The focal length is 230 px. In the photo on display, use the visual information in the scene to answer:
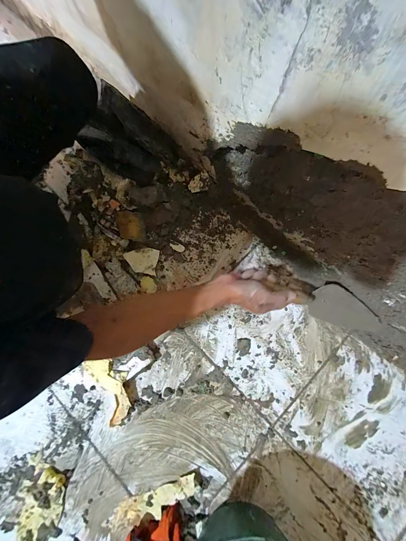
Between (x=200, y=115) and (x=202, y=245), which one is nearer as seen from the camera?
(x=200, y=115)

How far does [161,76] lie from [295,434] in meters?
0.779

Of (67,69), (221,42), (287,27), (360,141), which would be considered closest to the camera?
(287,27)

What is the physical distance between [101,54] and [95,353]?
69.9 centimetres

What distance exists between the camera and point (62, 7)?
1.768 ft

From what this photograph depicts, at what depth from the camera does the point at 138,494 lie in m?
0.479

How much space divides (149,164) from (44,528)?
31.60 inches

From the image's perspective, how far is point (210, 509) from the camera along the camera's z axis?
1.546 feet

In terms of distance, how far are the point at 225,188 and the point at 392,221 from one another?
38.1 cm

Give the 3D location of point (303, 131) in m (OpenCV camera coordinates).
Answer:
(0.131, -0.182, 0.305)

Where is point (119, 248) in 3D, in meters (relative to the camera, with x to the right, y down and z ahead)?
(-0.206, -0.055, 0.578)

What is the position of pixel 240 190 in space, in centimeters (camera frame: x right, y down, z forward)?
(9.2, -19.6, 57.2)

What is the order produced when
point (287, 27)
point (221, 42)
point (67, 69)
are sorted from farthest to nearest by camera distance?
1. point (67, 69)
2. point (221, 42)
3. point (287, 27)

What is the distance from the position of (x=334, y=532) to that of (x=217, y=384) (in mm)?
354

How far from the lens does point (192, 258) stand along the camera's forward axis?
0.595 metres

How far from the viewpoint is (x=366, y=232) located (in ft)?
1.184

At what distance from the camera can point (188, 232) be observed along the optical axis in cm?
61.1

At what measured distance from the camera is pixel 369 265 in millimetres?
411

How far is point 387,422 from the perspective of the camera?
50.5 centimetres

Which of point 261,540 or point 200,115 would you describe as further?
point 200,115

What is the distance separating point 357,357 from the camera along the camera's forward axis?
1.763 ft

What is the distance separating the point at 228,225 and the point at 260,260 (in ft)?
0.402

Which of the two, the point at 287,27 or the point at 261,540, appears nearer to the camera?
the point at 287,27
